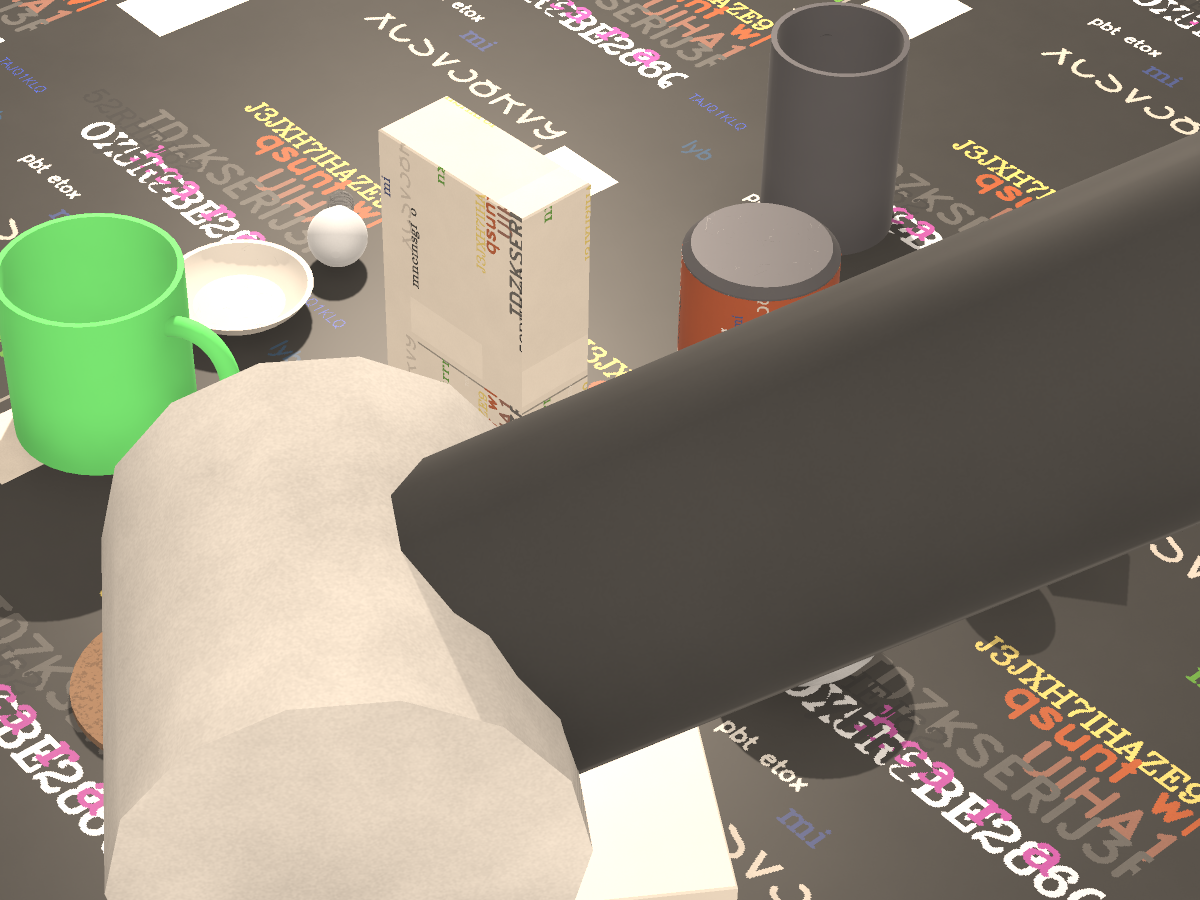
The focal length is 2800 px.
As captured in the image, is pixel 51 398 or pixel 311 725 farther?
pixel 51 398

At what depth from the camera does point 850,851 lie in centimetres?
116.2

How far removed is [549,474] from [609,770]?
560mm

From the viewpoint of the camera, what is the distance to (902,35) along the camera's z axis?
1.435 metres

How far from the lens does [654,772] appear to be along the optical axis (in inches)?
43.38

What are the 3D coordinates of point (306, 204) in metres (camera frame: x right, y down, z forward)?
(-0.157, -0.132, 1.503)

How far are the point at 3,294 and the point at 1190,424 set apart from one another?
85.3 cm

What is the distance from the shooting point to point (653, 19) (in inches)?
64.98

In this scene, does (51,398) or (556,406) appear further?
(51,398)

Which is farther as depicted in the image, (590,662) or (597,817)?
(597,817)

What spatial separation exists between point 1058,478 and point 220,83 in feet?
3.661

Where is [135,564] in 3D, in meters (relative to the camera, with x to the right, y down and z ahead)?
(-0.096, 0.024, 0.579)

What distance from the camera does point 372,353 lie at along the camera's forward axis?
1.407 metres

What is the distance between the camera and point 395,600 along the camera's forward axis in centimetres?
54.4

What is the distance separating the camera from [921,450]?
53.8 cm

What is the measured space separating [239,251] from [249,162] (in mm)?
99

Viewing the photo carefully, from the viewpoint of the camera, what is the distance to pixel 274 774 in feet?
1.740
